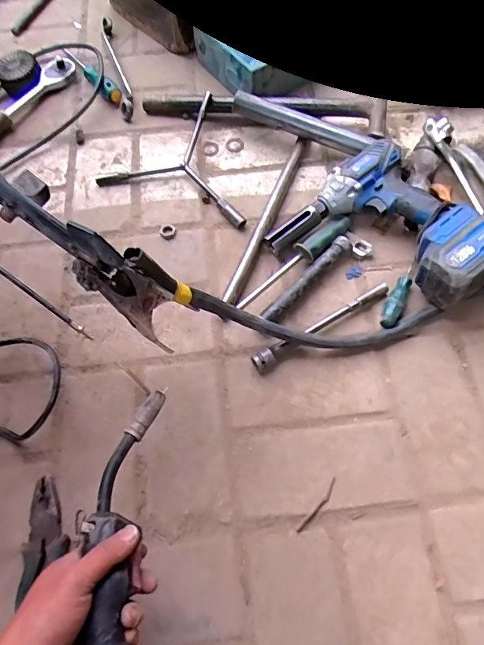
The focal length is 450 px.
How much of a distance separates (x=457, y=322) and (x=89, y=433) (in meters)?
0.47

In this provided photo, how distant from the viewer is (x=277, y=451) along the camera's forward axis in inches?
20.25

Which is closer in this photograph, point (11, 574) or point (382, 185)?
point (11, 574)

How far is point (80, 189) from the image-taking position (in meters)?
0.67

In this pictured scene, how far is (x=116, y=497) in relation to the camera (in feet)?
1.60

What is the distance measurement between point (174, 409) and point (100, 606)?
0.22m

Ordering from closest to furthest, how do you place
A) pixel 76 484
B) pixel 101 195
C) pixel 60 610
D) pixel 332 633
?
pixel 60 610, pixel 332 633, pixel 76 484, pixel 101 195

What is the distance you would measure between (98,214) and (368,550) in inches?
21.61

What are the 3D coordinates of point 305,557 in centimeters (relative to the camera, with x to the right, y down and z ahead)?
(6.6, 24.4, 46.7)

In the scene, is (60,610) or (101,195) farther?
(101,195)

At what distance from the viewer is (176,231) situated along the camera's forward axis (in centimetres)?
64.0

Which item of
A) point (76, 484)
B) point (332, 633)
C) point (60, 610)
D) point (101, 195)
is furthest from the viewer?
point (101, 195)

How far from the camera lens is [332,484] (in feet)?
1.63

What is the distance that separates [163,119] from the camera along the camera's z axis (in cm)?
72.6

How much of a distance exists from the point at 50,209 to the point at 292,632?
611mm

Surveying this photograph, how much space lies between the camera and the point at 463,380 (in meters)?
0.54

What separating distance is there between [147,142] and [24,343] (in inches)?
14.40

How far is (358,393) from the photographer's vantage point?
53.4 centimetres

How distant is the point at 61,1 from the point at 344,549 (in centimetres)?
102.9

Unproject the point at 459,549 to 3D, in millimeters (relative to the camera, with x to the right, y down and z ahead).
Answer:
(224, 235, 465)

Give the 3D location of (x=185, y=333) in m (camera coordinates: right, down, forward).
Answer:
(-0.073, 0.014, 0.581)

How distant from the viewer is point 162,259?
0.62m

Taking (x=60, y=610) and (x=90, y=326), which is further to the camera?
(x=90, y=326)
